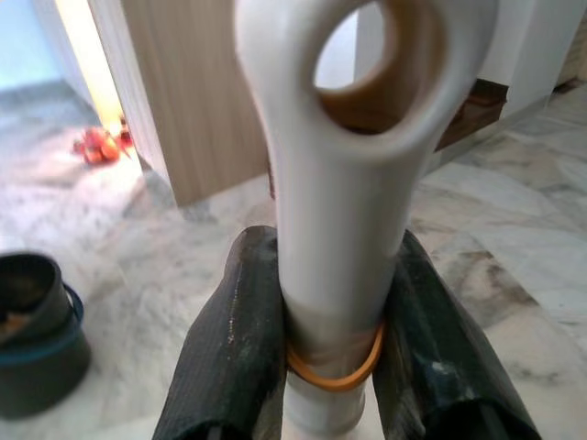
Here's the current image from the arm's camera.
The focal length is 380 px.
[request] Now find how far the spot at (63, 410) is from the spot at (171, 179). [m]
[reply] 0.747
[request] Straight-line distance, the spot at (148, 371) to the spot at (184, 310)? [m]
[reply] 0.181
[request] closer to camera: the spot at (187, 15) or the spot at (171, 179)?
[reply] spot at (187, 15)
